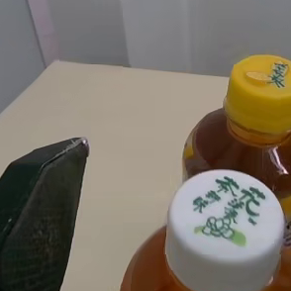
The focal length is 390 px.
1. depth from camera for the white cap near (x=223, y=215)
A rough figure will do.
Estimated at 3 inches.
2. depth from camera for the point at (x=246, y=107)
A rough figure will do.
Estimated at 5 inches.
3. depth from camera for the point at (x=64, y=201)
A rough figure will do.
Estimated at 3 inches.
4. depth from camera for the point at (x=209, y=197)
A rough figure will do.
Estimated at 3 inches.
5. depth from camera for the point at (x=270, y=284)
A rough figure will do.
Estimated at 4 inches.
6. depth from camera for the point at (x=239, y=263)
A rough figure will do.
Estimated at 3 inches.
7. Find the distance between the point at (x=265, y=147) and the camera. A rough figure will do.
It's 5 inches away.
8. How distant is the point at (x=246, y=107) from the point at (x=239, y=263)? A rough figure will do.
Estimated: 3 inches.
